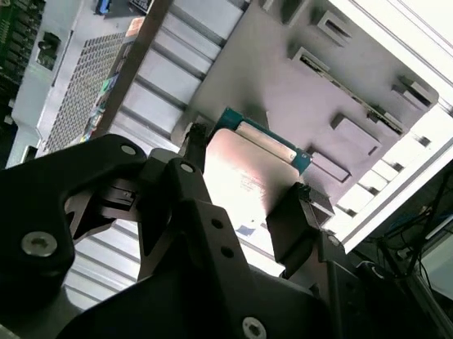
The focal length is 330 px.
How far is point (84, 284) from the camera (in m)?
0.515
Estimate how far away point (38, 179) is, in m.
0.078
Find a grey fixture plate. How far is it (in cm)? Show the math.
Position in the image: (259, 78)
Edges: (220, 53), (383, 153)
Apparent size = √((383 - 220)² + (153 - 53)²) = 191 px
True size ≈ 21.5 cm
Distance = focal length · true size / apparent size = 330 · 21.5 / 191 = 37.1 cm
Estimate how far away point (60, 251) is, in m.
0.064
